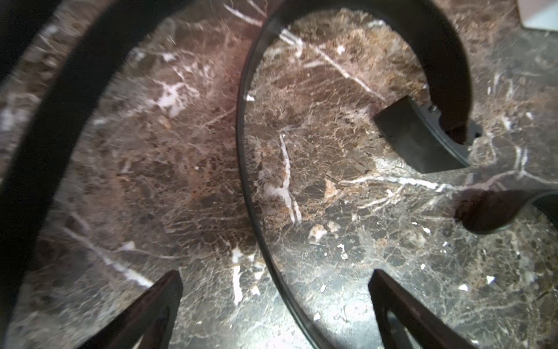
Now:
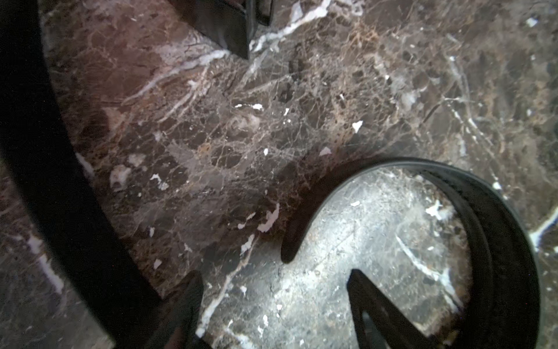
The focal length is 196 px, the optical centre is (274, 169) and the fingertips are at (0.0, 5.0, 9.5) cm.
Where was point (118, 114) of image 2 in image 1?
[333, 188]
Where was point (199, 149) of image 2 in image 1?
[378, 241]
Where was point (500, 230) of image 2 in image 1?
out of view
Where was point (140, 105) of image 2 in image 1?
[350, 189]
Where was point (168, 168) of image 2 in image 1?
[352, 244]
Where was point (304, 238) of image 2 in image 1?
out of view
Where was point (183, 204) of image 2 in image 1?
[352, 278]
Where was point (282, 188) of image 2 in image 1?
[426, 301]
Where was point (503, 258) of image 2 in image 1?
out of view
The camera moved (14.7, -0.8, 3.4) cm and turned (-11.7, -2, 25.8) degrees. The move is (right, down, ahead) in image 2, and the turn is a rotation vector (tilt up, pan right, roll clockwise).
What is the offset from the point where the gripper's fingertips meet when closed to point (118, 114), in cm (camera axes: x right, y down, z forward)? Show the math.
Same point in image 1: (333, 188)
Lens distortion: small
With the camera's turn undone = (333, 188) rotated by (11.7, 2, -25.8) degrees = (335, 119)
Disparity in x = 335 - 118 = 217 px
Pixels from centre = 335 - 274 = 61 px
Depth = (focal length × move right - pixels from centre × move ahead) / disparity = (196 × 14.7 - 61 × 3.4) / 217 = (2881.2 - 207.4) / 217 = 2673.8 / 217 = 12.3 cm
Right of the camera ≈ -9.8 cm
Down from the camera ≈ -3.3 cm
Offset = (right, down, depth) - fingertips = (-9.8, -3.3, 12.3) - (0.0, 5.0, 9.5) = (-9.8, -8.3, 2.8) cm
Between the fingers? no
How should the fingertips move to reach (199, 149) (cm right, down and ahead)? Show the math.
Same point in image 1: (378, 241)
Lens distortion: small
With the camera's turn undone = (378, 241) rotated by (11.7, 2, -25.8) degrees = (396, 148)
Disparity in x = 396 - 199 = 197 px
Pixels from centre = 396 - 274 = 122 px
Depth = (focal length × move right - pixels from centre × move ahead) / disparity = (196 × 14.7 - 122 × 3.4) / 197 = (2881.2 - 414.8) / 197 = 2466.4 / 197 = 12.5 cm
Right of the camera = (x - centre x) × depth / focal length = (199 - 274) × 12.5 / 196 = -4.8 cm
Down from the camera = (y - centre y) × depth / focal length = (149 - 169) × 12.5 / 196 = -1.3 cm
Offset = (right, down, depth) - fingertips = (-4.8, -1.3, 12.5) - (0.0, 5.0, 9.5) = (-4.8, -6.3, 3.0) cm
Between the fingers? no
